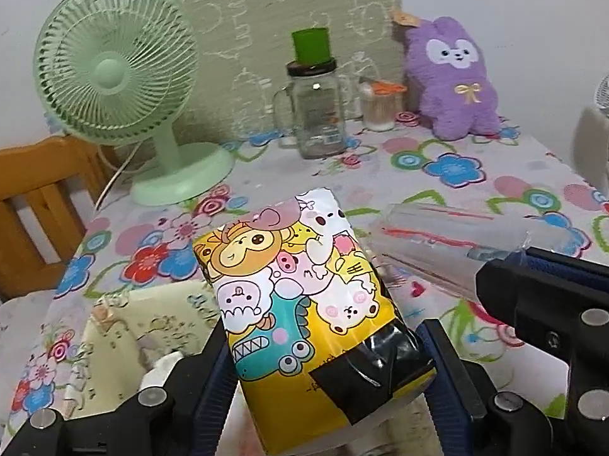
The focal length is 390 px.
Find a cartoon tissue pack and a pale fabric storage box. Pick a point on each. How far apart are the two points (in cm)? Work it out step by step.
Cartoon tissue pack: pixel (324, 353), depth ≈ 9.7 cm
Pale fabric storage box: pixel (153, 322), depth ≈ 24.4 cm
Difference in the image plane ≈ 12.5 cm
Depth difference = 24.4 - 9.7 = 14.7 cm
Straight-line distance = sqrt(difference in the image plane^2 + depth difference^2) = sqrt(12.5^2 + 14.7^2) = 19.3 cm
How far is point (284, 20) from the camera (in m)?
0.578
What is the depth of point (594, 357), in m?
0.060
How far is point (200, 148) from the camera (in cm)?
61.4
